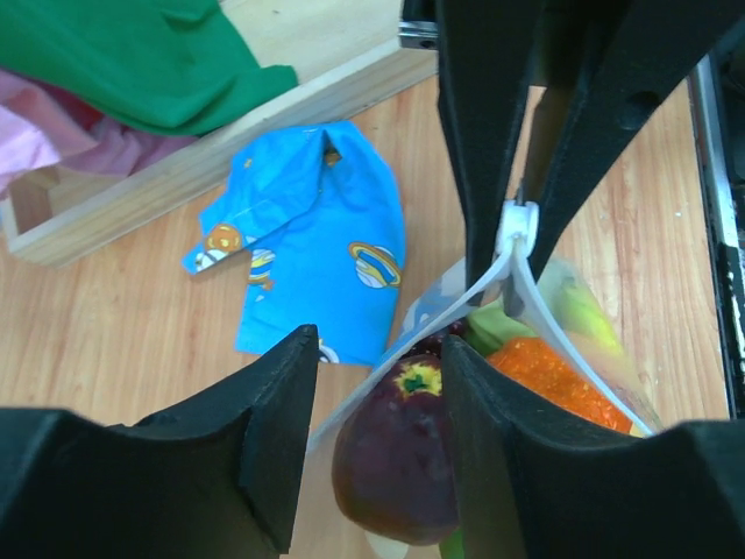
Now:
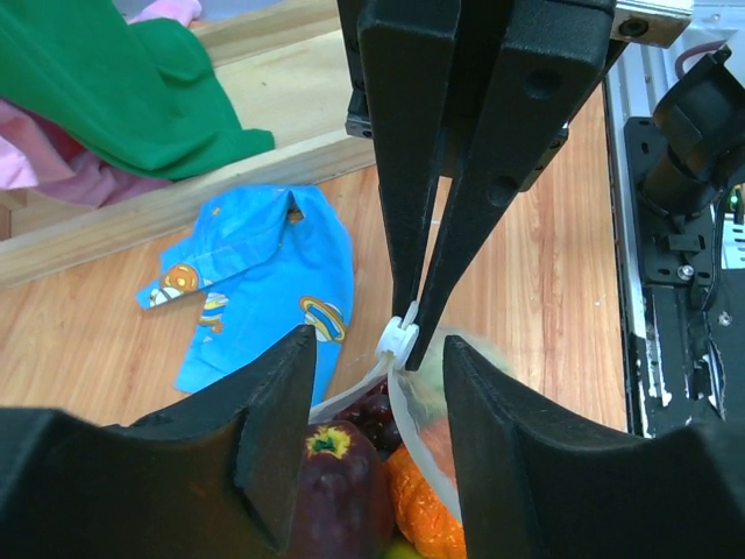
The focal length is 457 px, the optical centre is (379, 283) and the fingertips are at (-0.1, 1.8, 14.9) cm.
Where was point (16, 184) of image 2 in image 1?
[39, 163]
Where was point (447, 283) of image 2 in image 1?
[558, 224]
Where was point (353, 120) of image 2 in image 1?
[409, 27]
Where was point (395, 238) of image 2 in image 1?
[471, 176]
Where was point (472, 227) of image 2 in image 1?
[594, 159]
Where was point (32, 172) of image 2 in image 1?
[52, 148]
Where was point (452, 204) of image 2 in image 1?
[568, 134]
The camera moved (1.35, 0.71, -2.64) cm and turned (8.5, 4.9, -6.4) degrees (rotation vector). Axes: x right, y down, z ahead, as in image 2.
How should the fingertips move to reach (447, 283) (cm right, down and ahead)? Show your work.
Match in image 1: (558, 224)
Lens distortion: small
With the camera's turn undone = (558, 224) rotated by (-8.5, -4.9, 6.4) degrees = (515, 310)
Shift in x = 515 - 447 = 68 px
Pixels from centre = 515 - 379 = 136 px
Depth = (focal length × move right - pixels from centre × move ahead) / shift = (457 × 1.35 - 136 × (-2.64)) / 68 = (616.95 - (-359.04)) / 68 = 975.99 / 68 = 14.4 cm
Right of the camera = (x - centre x) × depth / focal length = (447 - 379) × 14.4 / 457 = 2.1 cm
Down from the camera = (y - centre y) × depth / focal length = (283 - 283) × 14.4 / 457 = 0.0 cm
From the fingertips = (right, down, depth) - fingertips = (2.1, 0.0, 14.4) - (-0.1, 1.8, 14.9) = (2.2, -1.8, -0.5) cm
Would closing now pinch that exact spot? maybe
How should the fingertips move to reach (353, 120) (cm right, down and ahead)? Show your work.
Match in image 1: (409, 27)
Lens distortion: small
With the camera's turn undone = (409, 27) rotated by (-8.5, -4.9, 6.4) degrees = (392, 113)
Shift in x = 392 - 353 = 39 px
Pixels from centre = 392 - 379 = 13 px
Depth = (focal length × move right - pixels from centre × move ahead) / shift = (457 × 1.35 - 13 × (-2.64)) / 39 = (616.95 - (-34.32)) / 39 = 651.27 / 39 = 16.7 cm
Right of the camera = (x - centre x) × depth / focal length = (353 - 379) × 16.7 / 457 = -1.0 cm
Down from the camera = (y - centre y) × depth / focal length = (120 - 283) × 16.7 / 457 = -6.0 cm
From the fingertips = (right, down, depth) - fingertips = (-1.0, -6.0, 16.7) - (-0.1, 1.8, 14.9) = (-0.9, -7.8, 1.8) cm
Would closing now pinch that exact spot? no
